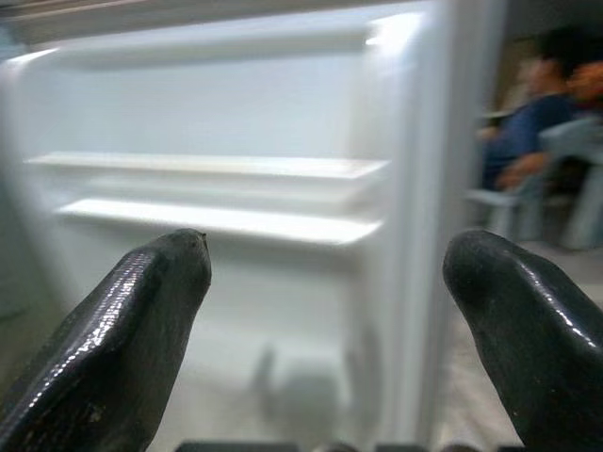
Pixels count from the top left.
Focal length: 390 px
Q1. Is the gap between the camera and the spot at pixel [552, 342] smaller than 3cm? Return JSON.
A1. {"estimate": false}

Q2. What is the distance between the camera and the spot at pixel [173, 249] in centimeters? Return JSON.
A2. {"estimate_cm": 8.5}

Q3. Along the viewing direction, how far away is the spot at pixel [506, 403] in centimeters? Return JSON.
A3. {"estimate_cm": 8.4}

Q4. Am I right that the spot at pixel [513, 247] is closer to the camera than the spot at pixel [87, 332], or not? Return JSON.
A4. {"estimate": false}

Q5. Could you work out the distance between the spot at pixel [173, 249] and the spot at pixel [142, 290] in centimeters? Return JSON.
A5. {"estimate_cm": 1.9}

Q6. Please tell me the depth of the spot at pixel [142, 290] as seen from the camera. Give it in centimeters. Return JSON.
A6. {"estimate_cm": 6.7}

